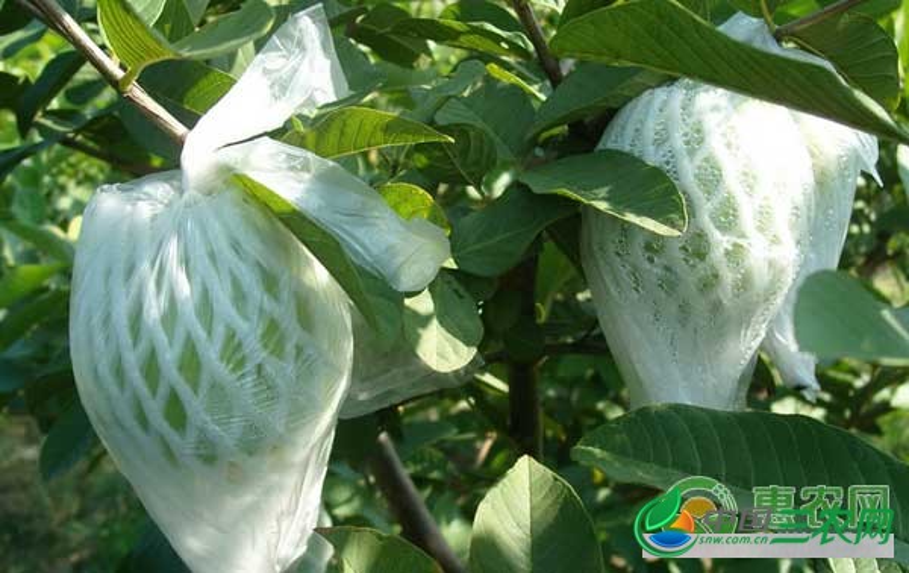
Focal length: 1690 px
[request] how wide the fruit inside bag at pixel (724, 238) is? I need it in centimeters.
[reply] 9.9
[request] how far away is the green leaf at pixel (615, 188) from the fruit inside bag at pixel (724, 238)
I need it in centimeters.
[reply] 4.6
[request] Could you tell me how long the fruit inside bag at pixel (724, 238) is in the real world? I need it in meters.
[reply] 0.144
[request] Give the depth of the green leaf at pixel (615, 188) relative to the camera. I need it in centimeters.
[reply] 64.7
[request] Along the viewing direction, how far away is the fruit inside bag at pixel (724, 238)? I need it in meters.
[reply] 0.644
